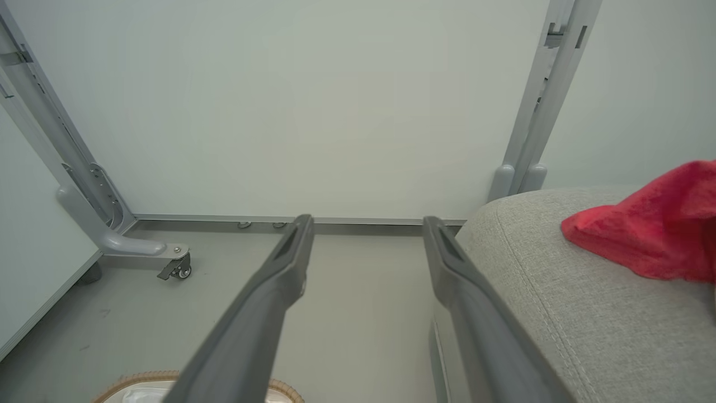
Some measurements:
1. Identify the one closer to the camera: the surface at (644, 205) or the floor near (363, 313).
the surface at (644, 205)
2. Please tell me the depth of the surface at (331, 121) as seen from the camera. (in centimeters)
55.8 centimetres
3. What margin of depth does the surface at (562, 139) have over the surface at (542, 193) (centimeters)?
21.5 centimetres
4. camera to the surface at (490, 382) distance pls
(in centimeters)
5.4 centimetres
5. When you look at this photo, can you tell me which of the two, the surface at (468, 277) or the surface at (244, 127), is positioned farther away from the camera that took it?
the surface at (244, 127)
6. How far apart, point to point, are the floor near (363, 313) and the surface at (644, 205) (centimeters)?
48.9 centimetres
